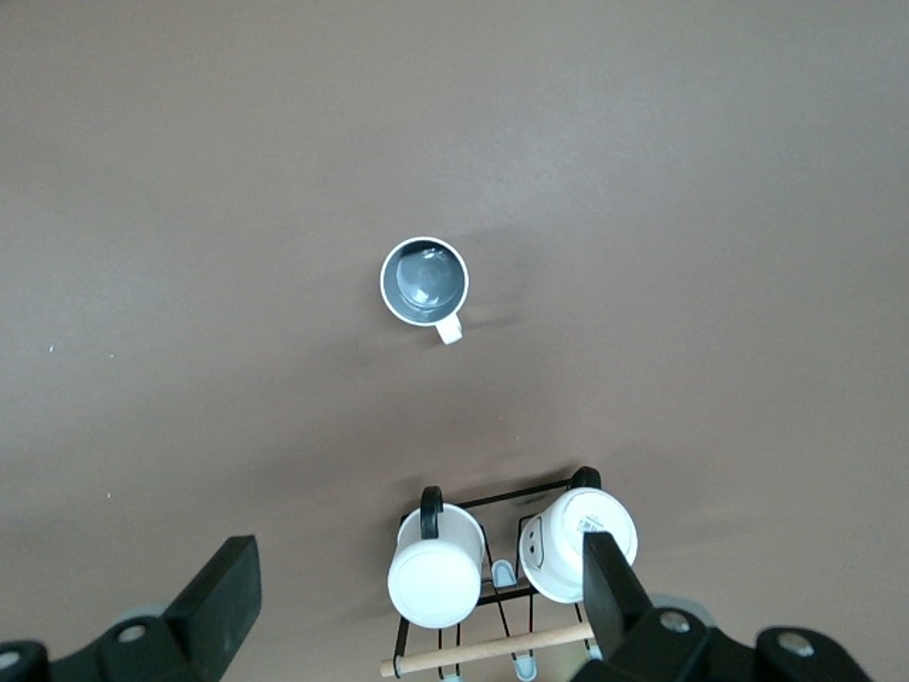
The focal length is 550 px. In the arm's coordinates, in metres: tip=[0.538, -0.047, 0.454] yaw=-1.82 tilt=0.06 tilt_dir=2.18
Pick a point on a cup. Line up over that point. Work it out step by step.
Cup: at (423, 280)
Spot straight below the gripper: (459, 336)
Gap right in the image ≈ -0.037 m
Gap up in the image ≈ 0.058 m
Image right, in the arm's axes = (cos(yaw), sin(yaw)) = (cos(-1.82), sin(-1.82)) = (-0.247, -0.969)
Image up, in the arm's axes = (-sin(yaw), cos(yaw)) = (0.969, -0.247)
Move = gap right * image right + gap up * image up = -0.037 * (-0.247, -0.969) + 0.058 * (0.969, -0.247) = (0.065, 0.022) m
Target = tip + move = (0.538, -0.047) + (0.065, 0.022) = (0.603, -0.025) m
Distance to move = sqrt(0.065^2 + 0.022^2) = 0.069 m
Lined up before moving (within 0.02 m)? 0.069 >= 0.02, so no
